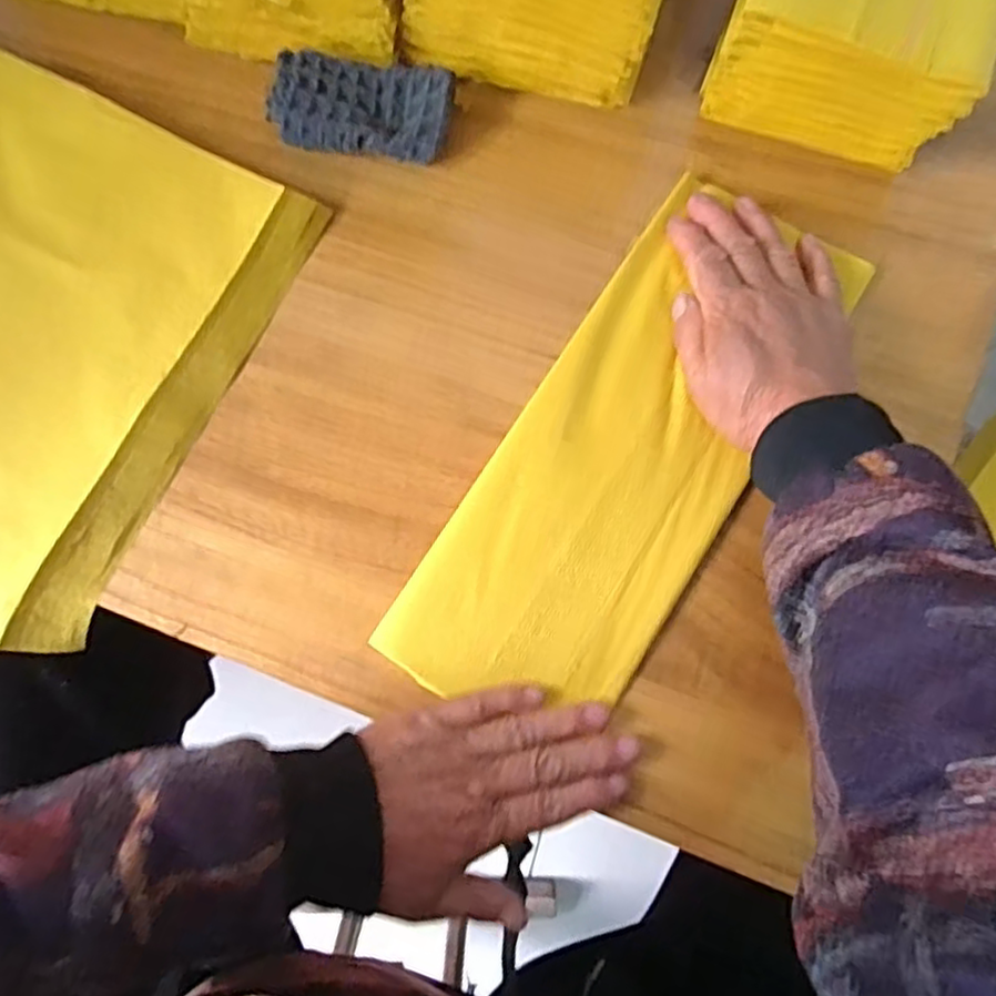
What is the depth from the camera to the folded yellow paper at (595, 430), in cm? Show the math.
Edge pixels: (728, 195), (408, 675)
True size parallel to the image plane ≈ 30.8 cm
Size in the image = sqrt((728 - 408)^2 + (675 - 195)^2) = 577 px
Focal length ≈ 740 px
Distance = focal length * true size / size in the image = 740 * 30.8 / 577 = 39.5 cm
